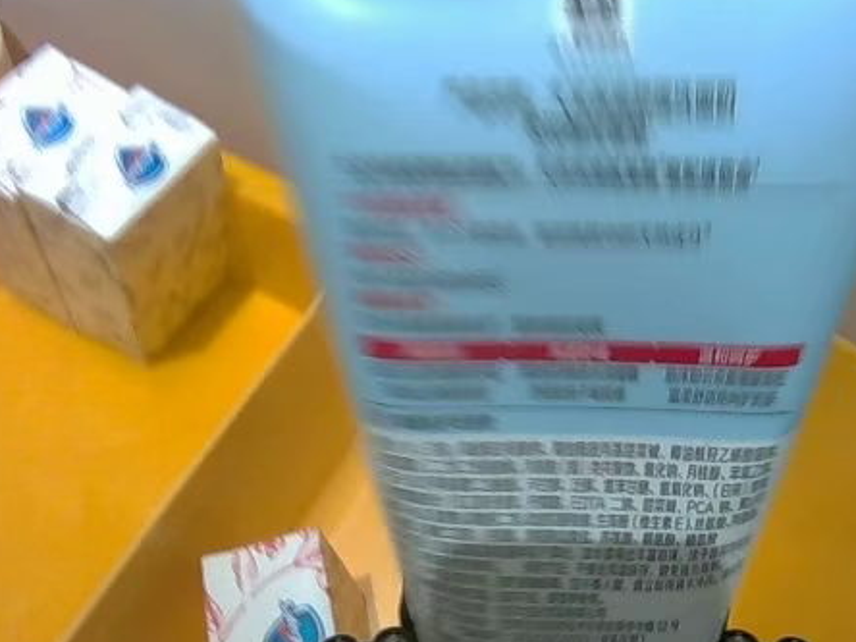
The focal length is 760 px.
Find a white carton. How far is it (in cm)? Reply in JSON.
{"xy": [128, 220], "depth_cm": 25.5}
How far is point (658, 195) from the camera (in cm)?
6.6
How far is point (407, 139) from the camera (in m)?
0.064
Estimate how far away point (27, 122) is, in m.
0.260
